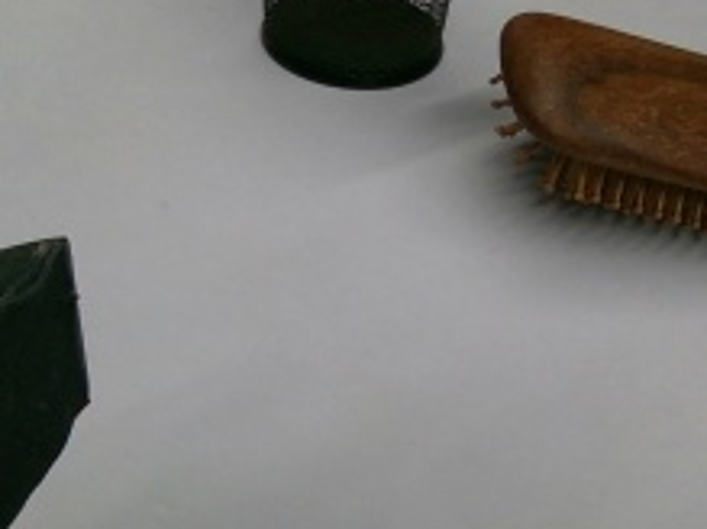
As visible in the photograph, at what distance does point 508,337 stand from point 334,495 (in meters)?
0.07

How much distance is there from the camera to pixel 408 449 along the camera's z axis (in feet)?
0.60

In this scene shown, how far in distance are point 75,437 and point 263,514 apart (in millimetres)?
51

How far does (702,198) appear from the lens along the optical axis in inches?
9.18

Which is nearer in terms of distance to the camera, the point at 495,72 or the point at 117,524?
the point at 117,524

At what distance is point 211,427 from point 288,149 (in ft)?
0.39

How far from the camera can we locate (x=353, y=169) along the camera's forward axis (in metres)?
0.26

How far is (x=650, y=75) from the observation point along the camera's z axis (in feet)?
0.75

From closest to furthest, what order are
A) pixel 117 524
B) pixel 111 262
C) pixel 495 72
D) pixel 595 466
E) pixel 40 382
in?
1. pixel 40 382
2. pixel 117 524
3. pixel 595 466
4. pixel 111 262
5. pixel 495 72

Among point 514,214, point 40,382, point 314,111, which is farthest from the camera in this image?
point 314,111

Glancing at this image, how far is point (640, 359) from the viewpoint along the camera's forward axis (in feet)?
0.69

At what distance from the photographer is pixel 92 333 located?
7.80 inches

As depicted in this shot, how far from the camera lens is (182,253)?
0.22 meters

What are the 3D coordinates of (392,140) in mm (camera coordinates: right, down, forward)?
(15, -49, 274)

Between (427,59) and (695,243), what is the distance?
135 millimetres

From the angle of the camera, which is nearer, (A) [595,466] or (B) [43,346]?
(B) [43,346]

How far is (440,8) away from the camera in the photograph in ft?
0.97

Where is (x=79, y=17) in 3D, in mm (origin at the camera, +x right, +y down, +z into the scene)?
(-123, -110, 316)

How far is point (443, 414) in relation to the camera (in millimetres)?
191

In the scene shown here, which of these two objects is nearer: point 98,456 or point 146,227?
point 98,456

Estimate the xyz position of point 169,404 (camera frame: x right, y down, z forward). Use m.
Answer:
(-0.048, 0.037, 0.185)

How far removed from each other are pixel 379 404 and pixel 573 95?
115 mm

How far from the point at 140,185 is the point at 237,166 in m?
0.04
